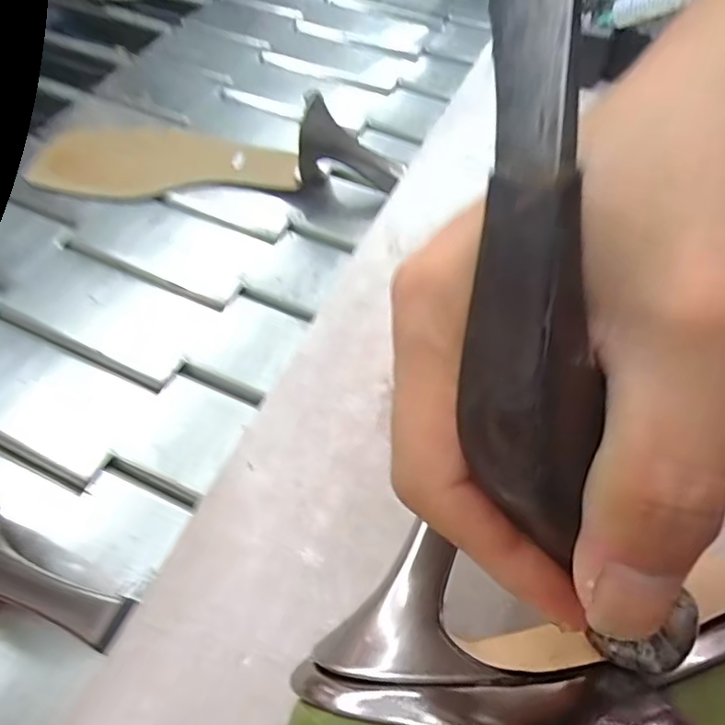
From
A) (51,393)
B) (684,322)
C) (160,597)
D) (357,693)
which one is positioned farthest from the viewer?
(51,393)

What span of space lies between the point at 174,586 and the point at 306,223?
259 mm

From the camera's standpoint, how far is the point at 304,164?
1.281 ft

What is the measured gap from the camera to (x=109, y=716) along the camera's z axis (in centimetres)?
18.4

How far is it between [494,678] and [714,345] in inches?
4.22

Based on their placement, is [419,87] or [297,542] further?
[419,87]

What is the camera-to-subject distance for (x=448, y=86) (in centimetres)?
48.8

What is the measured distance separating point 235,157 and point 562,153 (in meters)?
0.357

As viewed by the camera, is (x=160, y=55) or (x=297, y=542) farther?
(x=160, y=55)

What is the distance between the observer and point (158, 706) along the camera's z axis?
0.606ft

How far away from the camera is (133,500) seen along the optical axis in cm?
28.0

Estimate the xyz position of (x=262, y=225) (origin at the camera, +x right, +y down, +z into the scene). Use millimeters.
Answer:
(-68, -93, 387)

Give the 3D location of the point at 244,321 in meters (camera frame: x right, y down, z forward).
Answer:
(-0.071, -0.024, 0.341)

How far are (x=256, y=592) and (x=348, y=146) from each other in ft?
0.954

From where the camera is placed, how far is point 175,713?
184 millimetres

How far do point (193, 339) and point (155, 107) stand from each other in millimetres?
241

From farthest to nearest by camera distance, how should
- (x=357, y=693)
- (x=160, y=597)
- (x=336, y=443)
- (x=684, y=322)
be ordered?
(x=336, y=443), (x=160, y=597), (x=357, y=693), (x=684, y=322)

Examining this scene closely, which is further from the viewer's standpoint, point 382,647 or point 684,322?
point 382,647

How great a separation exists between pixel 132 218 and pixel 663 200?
14.25 inches

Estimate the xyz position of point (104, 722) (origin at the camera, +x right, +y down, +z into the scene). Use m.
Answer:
(-0.083, 0.116, 0.184)

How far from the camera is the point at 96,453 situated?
29.5cm

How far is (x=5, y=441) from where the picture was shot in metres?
0.297

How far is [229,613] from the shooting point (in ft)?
0.663
